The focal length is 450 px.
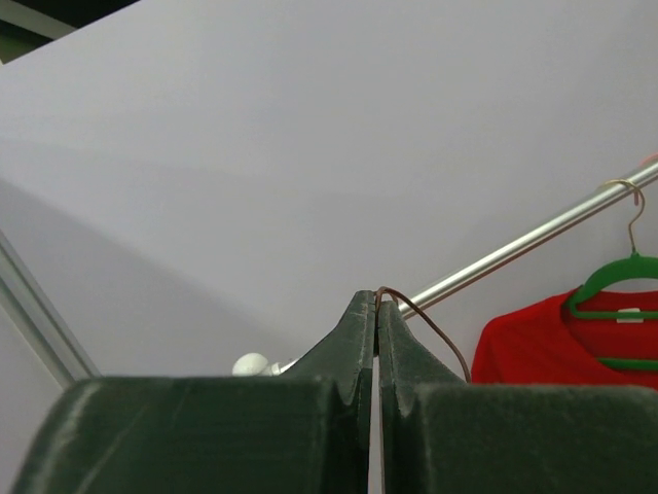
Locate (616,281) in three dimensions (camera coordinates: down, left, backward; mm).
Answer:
(36, -300, -430)

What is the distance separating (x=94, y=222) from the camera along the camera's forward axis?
1.857 ft

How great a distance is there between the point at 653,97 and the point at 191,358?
2.259 ft

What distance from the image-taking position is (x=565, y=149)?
0.540 meters

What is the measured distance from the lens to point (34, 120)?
540mm

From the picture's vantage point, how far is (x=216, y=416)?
34 millimetres

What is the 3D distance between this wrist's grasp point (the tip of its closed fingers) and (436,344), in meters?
0.489

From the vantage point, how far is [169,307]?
592 millimetres

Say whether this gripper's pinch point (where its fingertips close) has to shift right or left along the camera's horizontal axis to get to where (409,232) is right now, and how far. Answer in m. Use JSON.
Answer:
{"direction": "right", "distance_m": 0.089}

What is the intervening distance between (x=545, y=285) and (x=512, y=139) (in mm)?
204

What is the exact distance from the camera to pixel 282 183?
55.6cm

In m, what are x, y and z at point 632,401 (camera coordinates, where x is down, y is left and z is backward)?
(0.012, -0.023, -0.032)

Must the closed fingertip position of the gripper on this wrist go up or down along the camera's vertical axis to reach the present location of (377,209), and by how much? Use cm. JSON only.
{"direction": "up", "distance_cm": 6.8}

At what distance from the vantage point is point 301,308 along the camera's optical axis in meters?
0.595

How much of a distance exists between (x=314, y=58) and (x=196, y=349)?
0.396 metres

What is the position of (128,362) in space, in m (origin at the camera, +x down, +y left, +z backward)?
(0.151, 0.260, -0.608)

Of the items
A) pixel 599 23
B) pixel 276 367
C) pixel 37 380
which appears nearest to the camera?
pixel 276 367

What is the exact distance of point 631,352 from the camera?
17.75 inches

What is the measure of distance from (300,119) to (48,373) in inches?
17.29

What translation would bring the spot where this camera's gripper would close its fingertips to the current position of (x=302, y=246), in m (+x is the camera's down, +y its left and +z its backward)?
(-0.021, 0.048, -0.427)

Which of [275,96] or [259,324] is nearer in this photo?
[275,96]

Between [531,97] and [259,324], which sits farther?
[259,324]

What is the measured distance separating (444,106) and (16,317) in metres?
0.567

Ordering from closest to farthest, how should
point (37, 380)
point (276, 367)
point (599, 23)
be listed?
point (276, 367)
point (599, 23)
point (37, 380)

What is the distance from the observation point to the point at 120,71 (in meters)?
0.526

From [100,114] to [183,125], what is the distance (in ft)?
0.301

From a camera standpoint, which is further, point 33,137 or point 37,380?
point 37,380
